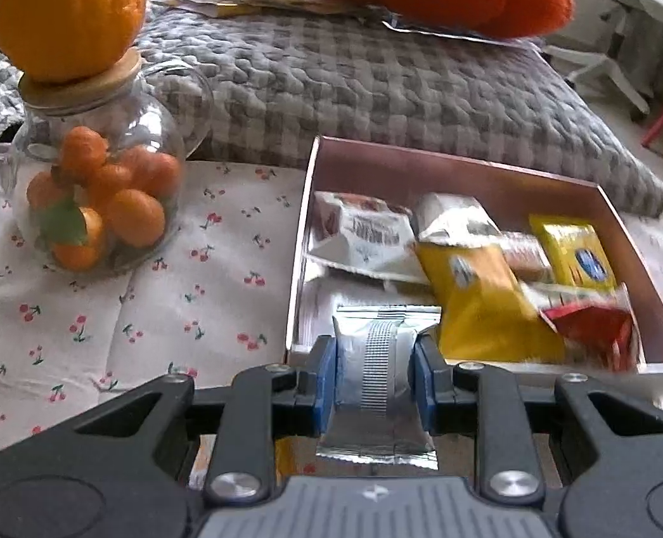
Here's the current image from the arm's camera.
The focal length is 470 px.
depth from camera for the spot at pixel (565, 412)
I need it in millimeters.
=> The camera is 83 millimeters from the spot at pixel (565, 412).
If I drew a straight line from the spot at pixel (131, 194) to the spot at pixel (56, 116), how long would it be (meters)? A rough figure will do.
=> Close to 0.08 meters.
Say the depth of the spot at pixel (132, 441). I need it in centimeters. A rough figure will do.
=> Roughly 7 centimeters.
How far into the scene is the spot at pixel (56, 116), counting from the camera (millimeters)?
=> About 231 millimeters from the camera.
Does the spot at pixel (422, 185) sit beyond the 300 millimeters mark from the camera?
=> yep
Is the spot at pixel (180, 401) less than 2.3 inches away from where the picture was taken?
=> nope
